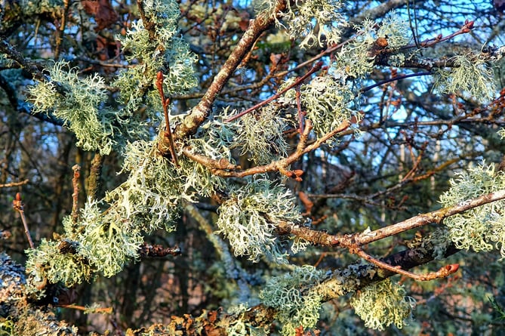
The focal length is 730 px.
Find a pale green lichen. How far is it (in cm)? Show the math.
Pixel: (77, 106)
Endpoints: (48, 69), (112, 144)
Span in the image = sqrt((112 - 48)^2 + (144 - 69)^2) = 99 px
Real span: about 7.9 cm
Depth = focal length * real span / span in the image = 730 * 7.9 / 99 = 58.3 cm
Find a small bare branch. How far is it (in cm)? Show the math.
Pixel: (23, 219)
Endpoints: (16, 193), (32, 248)
Span in the image = sqrt((32 - 16)^2 + (248 - 193)^2) = 57 px
Real span: about 4.8 cm
Depth = focal length * real span / span in the image = 730 * 4.8 / 57 = 61.5 cm
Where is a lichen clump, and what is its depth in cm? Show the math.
Pixel: (383, 305)
Endpoints: (350, 303), (413, 306)
Span in the image = sqrt((413 - 350)^2 + (306 - 303)^2) = 63 px
Real span: about 5.0 cm
Depth = focal length * real span / span in the image = 730 * 5.0 / 63 = 57.9 cm
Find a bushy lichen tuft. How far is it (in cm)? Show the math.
Pixel: (146, 190)
Endpoints: (146, 230), (148, 141)
Span in the image = sqrt((148 - 146)^2 + (230 - 141)^2) = 89 px
Real span: about 6.6 cm
Depth = focal length * real span / span in the image = 730 * 6.6 / 89 = 54.1 cm
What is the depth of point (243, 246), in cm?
51.9
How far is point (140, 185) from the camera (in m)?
0.54
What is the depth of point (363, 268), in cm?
57.4
